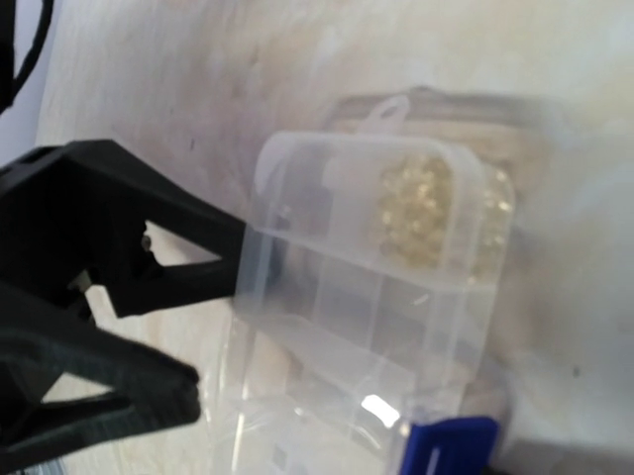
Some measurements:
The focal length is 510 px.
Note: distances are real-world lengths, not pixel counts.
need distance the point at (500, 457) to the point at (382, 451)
About 3.1 cm
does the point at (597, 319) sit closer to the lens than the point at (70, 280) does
Yep
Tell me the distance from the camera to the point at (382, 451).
About 11.6 cm
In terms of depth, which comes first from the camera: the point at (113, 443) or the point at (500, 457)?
The point at (500, 457)
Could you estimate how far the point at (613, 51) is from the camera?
About 8.2 cm
